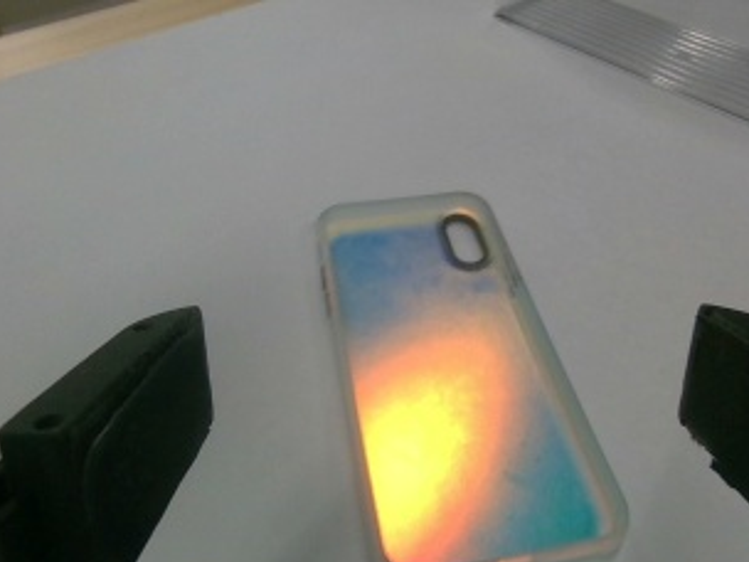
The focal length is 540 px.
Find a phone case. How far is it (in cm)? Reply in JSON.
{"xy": [459, 380], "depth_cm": 18.8}
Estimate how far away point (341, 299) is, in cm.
20.8
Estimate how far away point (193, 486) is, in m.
0.160
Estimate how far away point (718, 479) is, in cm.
17.0
